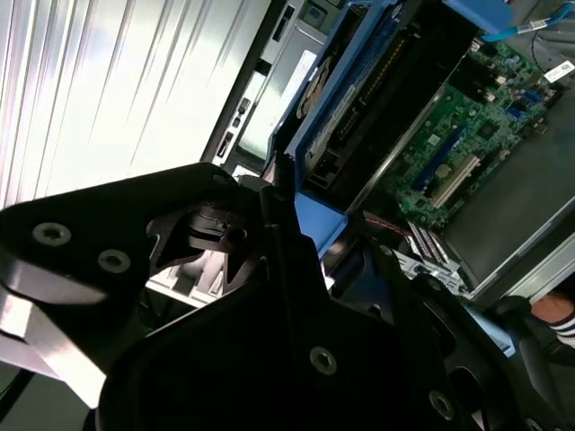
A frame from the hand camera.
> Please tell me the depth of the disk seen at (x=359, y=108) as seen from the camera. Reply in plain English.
The distance from the camera to the disk seen at (x=359, y=108) is 12.7 cm.
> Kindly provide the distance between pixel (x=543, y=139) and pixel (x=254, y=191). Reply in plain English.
The vector from pixel (x=543, y=139) to pixel (x=254, y=191) has a length of 45.8 cm.
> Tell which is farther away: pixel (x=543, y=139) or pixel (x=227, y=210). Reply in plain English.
For pixel (x=543, y=139) versus pixel (x=227, y=210), the deeper object is pixel (x=543, y=139).
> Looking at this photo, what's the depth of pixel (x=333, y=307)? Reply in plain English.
Relative to the camera, pixel (x=333, y=307) sits at a depth of 8.1 cm.
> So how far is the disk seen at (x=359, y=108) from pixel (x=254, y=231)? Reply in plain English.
The distance separating the disk seen at (x=359, y=108) and pixel (x=254, y=231) is roughly 5.9 cm.
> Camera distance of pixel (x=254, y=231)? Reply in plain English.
In this image, the depth of pixel (x=254, y=231) is roughly 11.0 cm.
